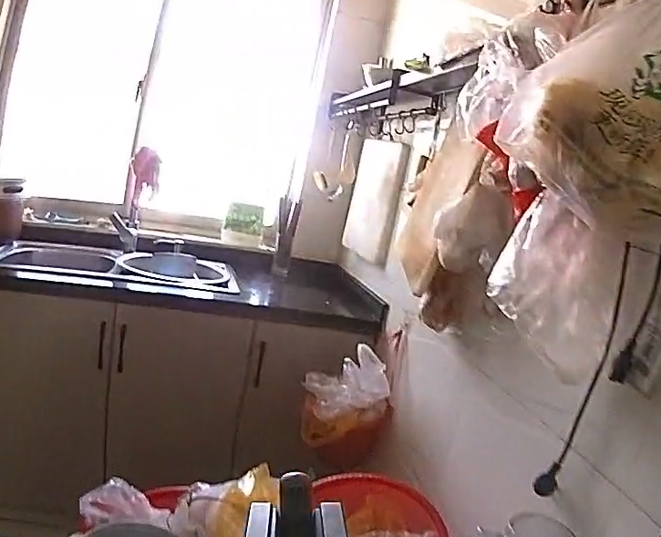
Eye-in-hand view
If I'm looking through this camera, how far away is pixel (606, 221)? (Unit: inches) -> 23.3 in
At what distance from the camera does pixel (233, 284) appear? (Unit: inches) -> 63.0 in
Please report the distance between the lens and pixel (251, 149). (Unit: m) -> 1.990 m
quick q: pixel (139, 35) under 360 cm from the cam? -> Yes
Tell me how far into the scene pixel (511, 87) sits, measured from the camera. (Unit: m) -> 0.767 m
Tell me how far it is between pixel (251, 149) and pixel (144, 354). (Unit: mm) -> 905 mm
